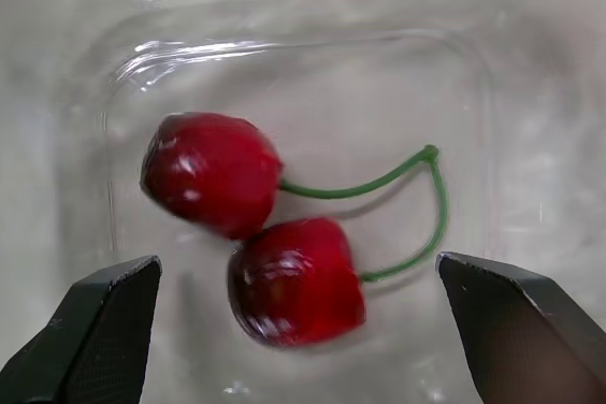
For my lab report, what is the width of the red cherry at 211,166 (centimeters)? 3.0 cm.
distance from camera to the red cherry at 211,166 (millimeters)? 89 mm.
